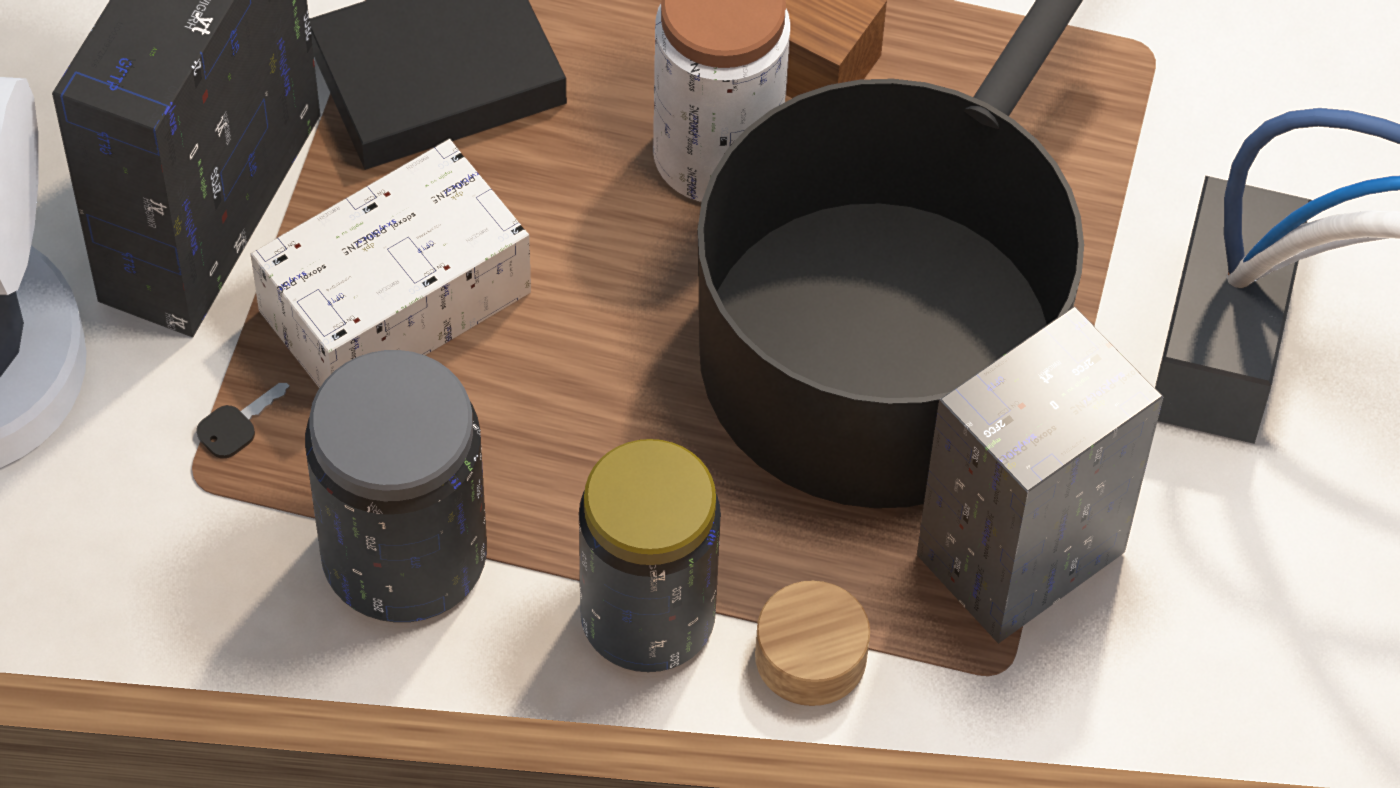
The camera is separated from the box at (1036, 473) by 6.0 ft.
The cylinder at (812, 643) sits 6.3 ft from the camera.
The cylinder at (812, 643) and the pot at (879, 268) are 0.8 ft apart.
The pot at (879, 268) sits 6.8 ft from the camera.
